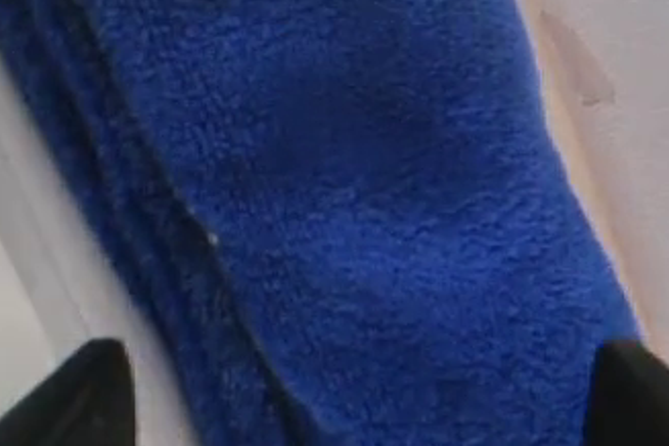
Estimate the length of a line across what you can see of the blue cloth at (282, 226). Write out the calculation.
Physical span ≈ 6.4 cm
Opposite edges: (122, 281), (550, 136)
Span in the image = √((550 − 122)² + (281 − 136)²) = 452 px
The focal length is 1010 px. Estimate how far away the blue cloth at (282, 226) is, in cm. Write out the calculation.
Depth = focal length × physical span ÷ span in the image = 1010 × 6.4 ÷ 452 = 14.3 cm
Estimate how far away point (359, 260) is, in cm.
13.2
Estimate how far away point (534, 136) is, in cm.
14.5
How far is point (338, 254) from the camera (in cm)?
13.2
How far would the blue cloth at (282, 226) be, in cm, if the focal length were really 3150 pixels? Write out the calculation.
Depth = focal length × physical span ÷ span in the image = 3150 × 6.4 ÷ 452 = 44.6 cm
